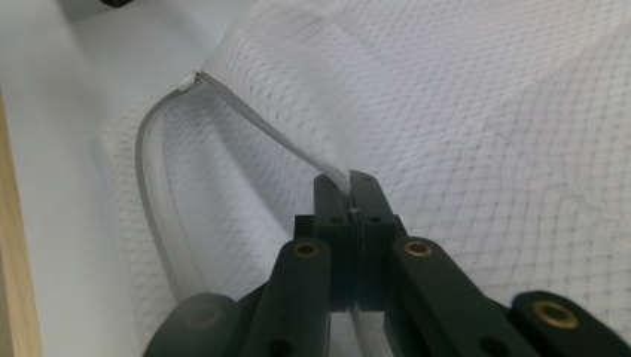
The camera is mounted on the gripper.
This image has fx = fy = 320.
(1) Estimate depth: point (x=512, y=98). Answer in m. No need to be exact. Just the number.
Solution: 0.17
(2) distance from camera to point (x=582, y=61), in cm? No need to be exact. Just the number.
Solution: 17
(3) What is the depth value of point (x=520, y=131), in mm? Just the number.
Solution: 159
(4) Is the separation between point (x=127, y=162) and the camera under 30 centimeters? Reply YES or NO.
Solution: YES
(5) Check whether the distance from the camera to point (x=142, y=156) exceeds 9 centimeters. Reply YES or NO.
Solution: YES
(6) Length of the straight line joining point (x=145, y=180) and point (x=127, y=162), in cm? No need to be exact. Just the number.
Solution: 2
